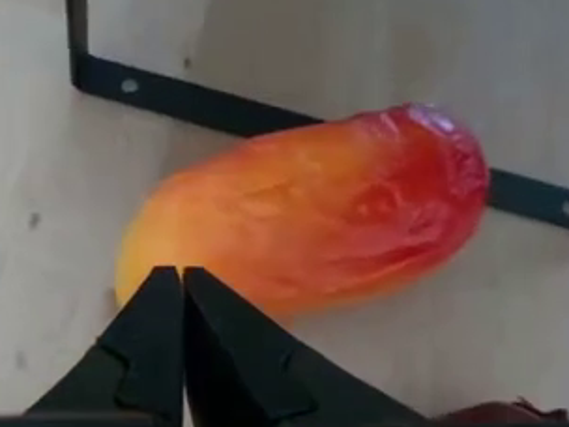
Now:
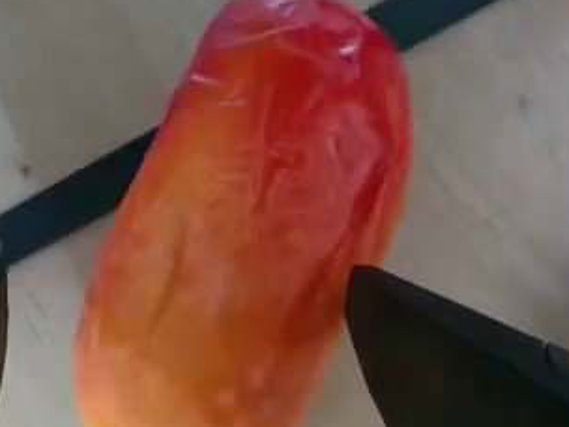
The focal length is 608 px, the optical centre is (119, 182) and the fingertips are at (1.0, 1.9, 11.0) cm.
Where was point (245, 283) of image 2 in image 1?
[314, 227]
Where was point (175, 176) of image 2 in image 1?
[326, 148]
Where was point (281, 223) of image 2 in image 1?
[357, 221]
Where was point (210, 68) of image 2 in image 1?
[397, 120]
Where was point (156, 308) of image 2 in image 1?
[255, 192]
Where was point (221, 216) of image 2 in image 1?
[334, 188]
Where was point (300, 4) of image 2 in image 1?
[464, 138]
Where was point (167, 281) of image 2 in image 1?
[274, 186]
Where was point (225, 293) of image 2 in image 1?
[299, 221]
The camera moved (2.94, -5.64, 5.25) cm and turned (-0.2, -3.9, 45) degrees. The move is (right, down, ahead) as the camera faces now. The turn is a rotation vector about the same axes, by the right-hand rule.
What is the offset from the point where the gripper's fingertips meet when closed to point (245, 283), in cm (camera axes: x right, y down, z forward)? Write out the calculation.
Same point in image 1: (314, 227)
Lens distortion: small
Corrected for the turn = (314, 227) rotated by (0.2, 3.9, -45) degrees = (330, 56)
Disparity in y = 56 - 283 = -227 px
Pixels from centre = 56 - 182 = -126 px
Depth = (focal length × move down - pixels from centre × move ahead) / disparity = (608 × (-5.64) - (-126) × 5.25) / (-227) = (-3429.12 - (-661.5)) / (-227) = -2767.62 / (-227) = 12.2 cm
Right of the camera = (x - centre x) × depth / focal length = (245 - 119) × 12.2 / 608 = 2.5 cm
Down from the camera = (y - centre y) × depth / focal length = (283 - 182) × 12.2 / 608 = 2.0 cm
Offset = (right, down, depth) - fingertips = (2.5, 2.0, 12.2) - (1.0, 1.9, 11.0) = (1.5, 0.1, 1.2) cm
If I closed now, would that point be between the fingertips? maybe
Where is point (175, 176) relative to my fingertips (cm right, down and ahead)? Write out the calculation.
Same point in image 1: (326, 148)
Lens distortion: small
Corrected for the turn = (326, 148) rotated by (0.2, 3.9, -45) degrees = (281, -10)
Disparity in y = -10 - 176 = -186 px
Pixels from centre = -10 - 182 = -192 px
Depth = (focal length × move down - pixels from centre × move ahead) / disparity = (608 × (-5.64) - (-192) × 5.25) / (-186) = (-3429.12 - (-1008)) / (-186) = -2421.12 / (-186) = 13.0 cm
Right of the camera = (x - centre x) × depth / focal length = (175 - 119) × 13.0 / 608 = 1.2 cm
Down from the camera = (y - centre y) × depth / focal length = (176 - 182) × 13.0 / 608 = -0.1 cm
Offset = (right, down, depth) - fingertips = (1.2, -0.1, 13.0) - (1.0, 1.9, 11.0) = (0.2, -2.0, 2.0) cm
If I closed now, would that point be between the fingertips? no
